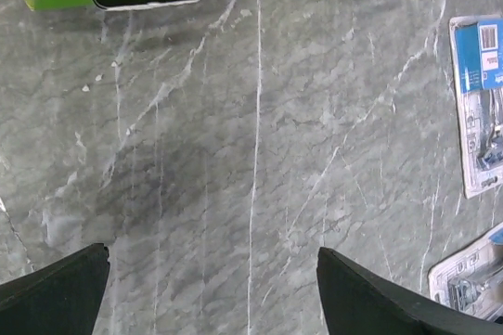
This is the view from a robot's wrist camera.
Q: Distance of the green box at (133, 2) from the gripper fingertips? Use centimeters. Roughly is fine. Format: JSON
A: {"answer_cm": 12}
